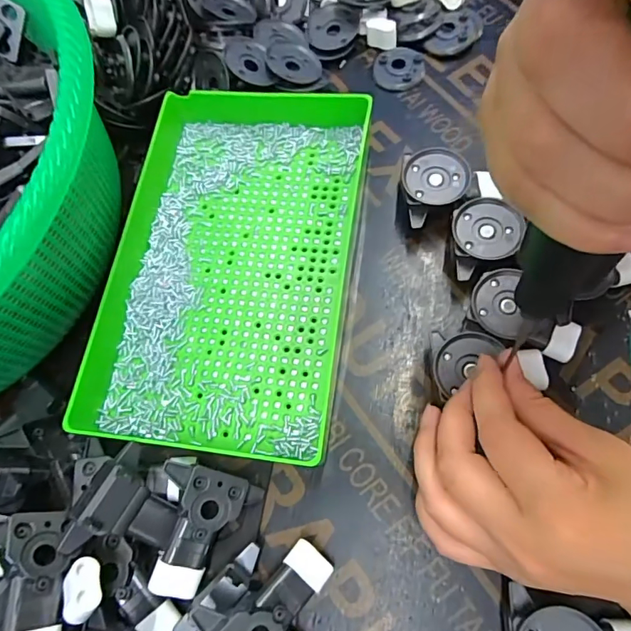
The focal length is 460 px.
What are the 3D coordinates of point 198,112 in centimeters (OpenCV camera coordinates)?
(-8.5, -14.7, 34.9)

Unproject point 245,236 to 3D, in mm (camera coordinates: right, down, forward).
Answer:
(-48, -53, 319)

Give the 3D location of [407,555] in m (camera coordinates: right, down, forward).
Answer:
(0.051, 0.133, 0.242)

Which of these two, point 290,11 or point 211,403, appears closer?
point 211,403

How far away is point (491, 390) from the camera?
0.20 metres

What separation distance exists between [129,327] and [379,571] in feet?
0.69

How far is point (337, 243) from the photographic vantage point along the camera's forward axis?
12.12 inches

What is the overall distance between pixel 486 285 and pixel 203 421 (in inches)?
7.33

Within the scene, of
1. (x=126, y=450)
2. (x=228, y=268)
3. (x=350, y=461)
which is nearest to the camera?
(x=126, y=450)

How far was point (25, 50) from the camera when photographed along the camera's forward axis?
1.048ft

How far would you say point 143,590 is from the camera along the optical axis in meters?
0.24

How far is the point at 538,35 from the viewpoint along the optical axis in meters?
0.10

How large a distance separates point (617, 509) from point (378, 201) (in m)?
0.24

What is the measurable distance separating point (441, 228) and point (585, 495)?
0.649 ft

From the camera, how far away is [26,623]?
203 mm

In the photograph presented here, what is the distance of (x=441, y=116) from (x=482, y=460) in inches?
10.45

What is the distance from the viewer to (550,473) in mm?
168

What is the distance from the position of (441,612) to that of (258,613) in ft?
0.32

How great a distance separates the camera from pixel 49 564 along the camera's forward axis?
0.21 m

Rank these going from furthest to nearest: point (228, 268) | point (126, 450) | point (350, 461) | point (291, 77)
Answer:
point (291, 77), point (228, 268), point (350, 461), point (126, 450)

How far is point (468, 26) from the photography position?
0.37m

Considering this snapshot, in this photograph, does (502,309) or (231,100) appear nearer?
(502,309)
